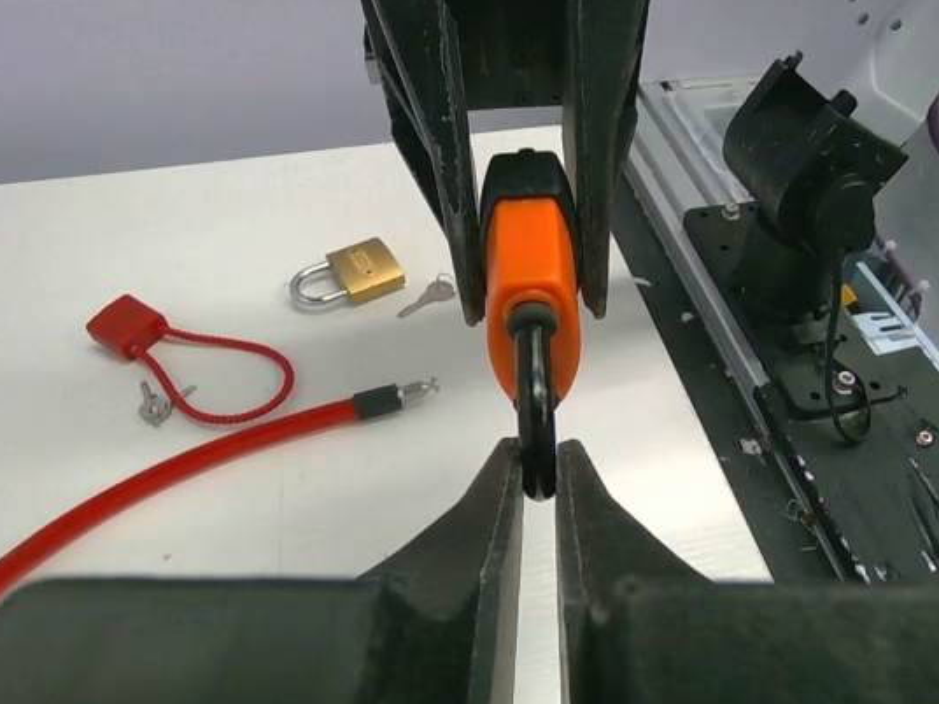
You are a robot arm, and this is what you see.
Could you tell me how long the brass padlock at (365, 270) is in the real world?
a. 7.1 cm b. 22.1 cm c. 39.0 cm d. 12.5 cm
a
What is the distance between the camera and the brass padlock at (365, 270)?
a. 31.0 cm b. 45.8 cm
b
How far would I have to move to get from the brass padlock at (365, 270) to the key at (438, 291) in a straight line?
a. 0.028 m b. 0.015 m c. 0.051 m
c
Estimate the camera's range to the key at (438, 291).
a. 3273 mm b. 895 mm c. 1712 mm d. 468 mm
d
